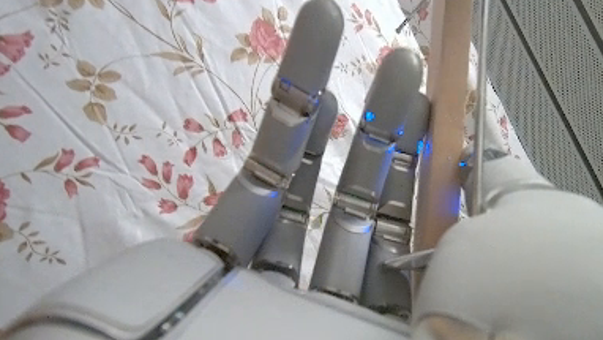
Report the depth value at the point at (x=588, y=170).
Depth: 44.5 inches.
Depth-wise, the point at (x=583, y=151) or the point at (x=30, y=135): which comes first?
The point at (x=30, y=135).
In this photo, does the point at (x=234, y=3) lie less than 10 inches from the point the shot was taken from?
no
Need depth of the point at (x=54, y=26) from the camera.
Estimated at 17.9 inches.
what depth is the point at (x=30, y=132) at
Roughly 16.2 inches from the viewpoint.
